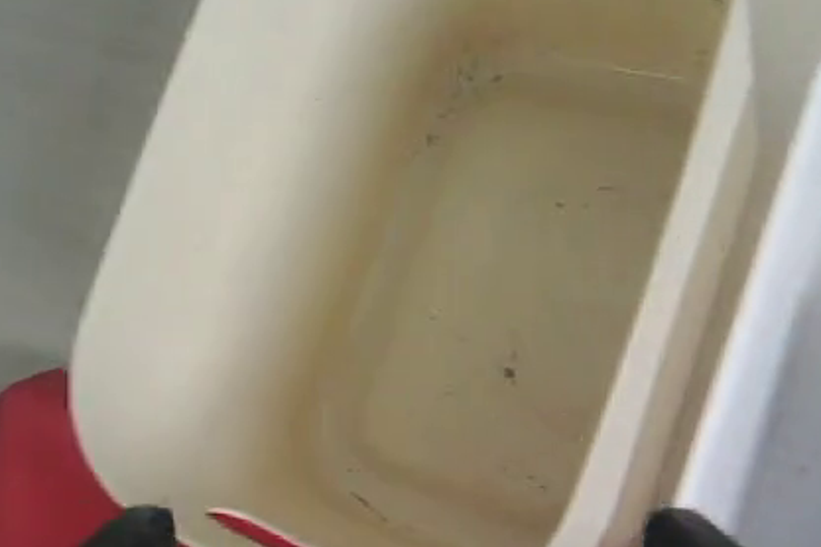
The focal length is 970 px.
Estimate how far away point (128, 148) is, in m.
0.524
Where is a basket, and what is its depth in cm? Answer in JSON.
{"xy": [402, 292], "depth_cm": 43.2}
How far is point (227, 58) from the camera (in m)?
0.352
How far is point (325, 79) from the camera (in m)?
0.398
